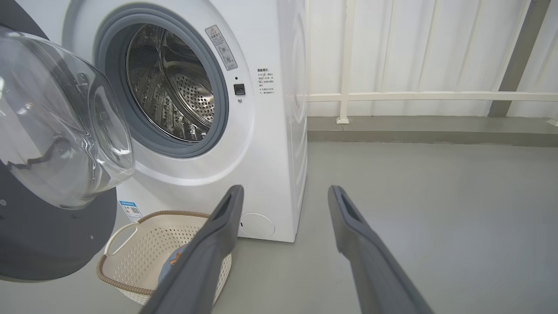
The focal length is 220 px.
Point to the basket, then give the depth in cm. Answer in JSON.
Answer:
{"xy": [131, 261], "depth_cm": 56.5}

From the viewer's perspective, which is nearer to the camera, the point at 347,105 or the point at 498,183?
the point at 498,183

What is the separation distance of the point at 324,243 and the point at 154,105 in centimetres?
66.1

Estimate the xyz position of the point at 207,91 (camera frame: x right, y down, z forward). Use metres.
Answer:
(-0.248, -0.230, 0.749)

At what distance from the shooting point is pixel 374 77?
1164mm

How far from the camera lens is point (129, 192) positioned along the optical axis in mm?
656

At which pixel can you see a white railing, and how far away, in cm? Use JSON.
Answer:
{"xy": [414, 95], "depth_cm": 112.8}

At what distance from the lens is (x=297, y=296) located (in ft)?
1.677

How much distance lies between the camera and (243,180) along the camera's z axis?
21.05 inches

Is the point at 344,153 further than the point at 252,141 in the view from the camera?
Yes

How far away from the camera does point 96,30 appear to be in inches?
16.99

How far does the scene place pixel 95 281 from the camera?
585mm

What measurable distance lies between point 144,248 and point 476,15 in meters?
1.628

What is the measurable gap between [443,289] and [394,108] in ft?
3.374

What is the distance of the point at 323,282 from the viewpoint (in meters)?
0.537

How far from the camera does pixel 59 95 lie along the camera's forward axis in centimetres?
30.3

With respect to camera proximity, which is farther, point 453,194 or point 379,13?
point 379,13

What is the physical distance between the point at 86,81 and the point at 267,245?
1.886 feet

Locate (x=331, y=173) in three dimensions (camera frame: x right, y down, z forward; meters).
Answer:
(0.241, 0.072, 0.969)
